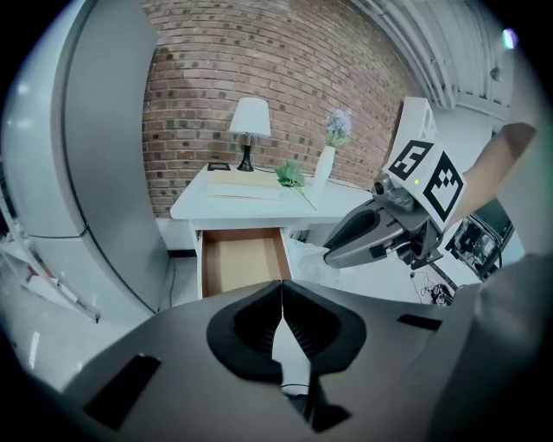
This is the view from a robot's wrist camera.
1. From this vantage point, how far off is the lamp at (x=250, y=122), in mm? No need to be exact.
About 509 mm
2. Is the white vase at (x=325, y=164) nearer than 1000 mm to the camera or not? Write 1 for yes and 0 for no.
1
3. Find the distance between point (x=333, y=300) and the camera. Use mm. No need to be exact.
About 68 mm
